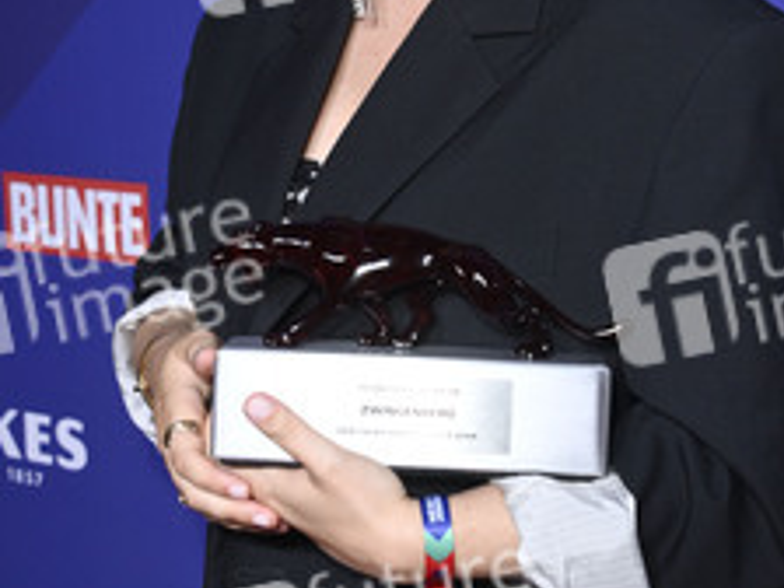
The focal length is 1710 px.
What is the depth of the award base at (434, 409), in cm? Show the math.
Opposite edges: (212, 402), (609, 420)
True size: about 21.1 cm
Size in the image = sqrt((609 - 212)^2 + (420 - 402)^2) = 397 px
Distance = focal length * true size / size in the image = 1710 * 21.1 / 397 = 90.9 cm
